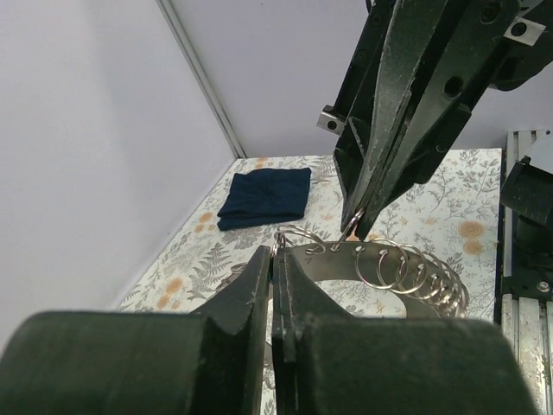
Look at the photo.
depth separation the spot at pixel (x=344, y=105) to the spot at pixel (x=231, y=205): 612 mm
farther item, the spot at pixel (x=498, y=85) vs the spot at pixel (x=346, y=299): The spot at pixel (x=346, y=299)
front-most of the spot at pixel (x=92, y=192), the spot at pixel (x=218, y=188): The spot at pixel (x=92, y=192)
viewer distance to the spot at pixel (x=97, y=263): 730 mm
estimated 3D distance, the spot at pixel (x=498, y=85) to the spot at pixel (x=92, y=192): 731 mm
